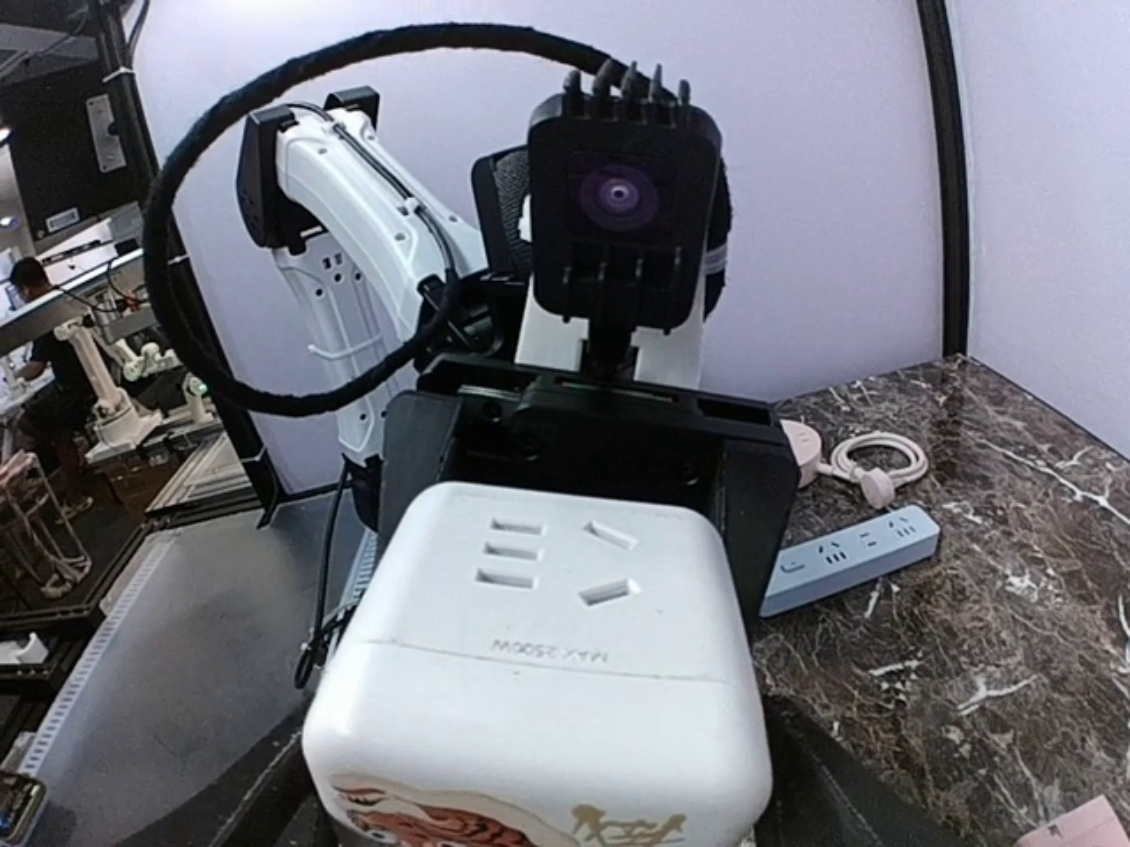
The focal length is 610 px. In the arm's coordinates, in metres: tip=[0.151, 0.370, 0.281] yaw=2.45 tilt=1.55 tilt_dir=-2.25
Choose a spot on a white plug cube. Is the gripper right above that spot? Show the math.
White plug cube: at (539, 680)
Going straight down, the gripper lands at: (550, 732)
Gap right in the picture ≈ 0.006 m
Gap up in the picture ≈ -0.015 m, after correcting for the viewing angle (in raw pixels, the point is above the landing spot)
Picture right, in the arm's axes = (cos(yaw), sin(yaw)) = (cos(2.45), sin(2.45)) = (-0.770, 0.638)
Picture up, in the arm's axes = (-sin(yaw), cos(yaw)) = (-0.638, -0.770)
Move = gap right * picture right + gap up * picture up = 0.006 * (-0.770, 0.638) + (-0.015) * (-0.638, -0.770) = (0.005, 0.015) m
Goal = tip + move = (0.151, 0.370) + (0.005, 0.015) = (0.156, 0.385) m
Length of the move = sqrt(0.005^2 + 0.015^2) = 0.016 m
Lined up (within 0.02 m)? 0.016 < 0.02, so yes
